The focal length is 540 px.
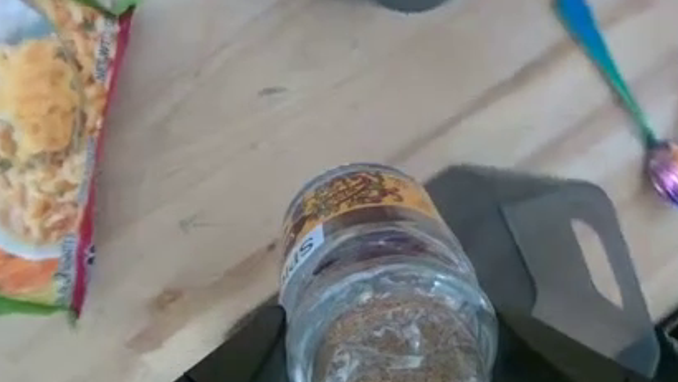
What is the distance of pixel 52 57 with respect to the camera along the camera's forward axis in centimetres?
18.2

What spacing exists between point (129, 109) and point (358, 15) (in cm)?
10.9

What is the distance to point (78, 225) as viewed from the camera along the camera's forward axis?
0.643 feet

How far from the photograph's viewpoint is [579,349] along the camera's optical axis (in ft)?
0.267

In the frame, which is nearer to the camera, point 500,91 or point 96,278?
point 96,278

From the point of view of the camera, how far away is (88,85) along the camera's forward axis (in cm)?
18.8

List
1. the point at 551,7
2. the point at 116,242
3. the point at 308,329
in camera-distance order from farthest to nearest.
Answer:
the point at 551,7 > the point at 116,242 > the point at 308,329

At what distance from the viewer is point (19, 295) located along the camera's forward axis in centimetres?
19.4

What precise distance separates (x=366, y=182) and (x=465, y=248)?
193 millimetres

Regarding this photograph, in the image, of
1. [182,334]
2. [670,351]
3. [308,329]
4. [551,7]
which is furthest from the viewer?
[670,351]

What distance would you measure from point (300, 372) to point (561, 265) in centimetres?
28.0

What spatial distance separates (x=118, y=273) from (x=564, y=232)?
0.252 metres

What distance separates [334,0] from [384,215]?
0.162 meters

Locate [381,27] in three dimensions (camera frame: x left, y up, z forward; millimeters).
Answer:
(-19, 75, 254)

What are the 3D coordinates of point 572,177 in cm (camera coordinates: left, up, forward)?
(-13.8, 0.7, 31.8)

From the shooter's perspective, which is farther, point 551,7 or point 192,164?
point 551,7

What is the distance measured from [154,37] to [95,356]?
14.7 centimetres

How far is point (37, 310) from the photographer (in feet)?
0.663

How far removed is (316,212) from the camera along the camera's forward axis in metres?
0.119

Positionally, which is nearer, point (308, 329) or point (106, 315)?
point (308, 329)

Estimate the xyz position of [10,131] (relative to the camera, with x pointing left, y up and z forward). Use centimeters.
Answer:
(11.0, 2.0, 17.8)

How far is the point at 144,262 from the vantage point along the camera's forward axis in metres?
0.241

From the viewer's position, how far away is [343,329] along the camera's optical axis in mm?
90
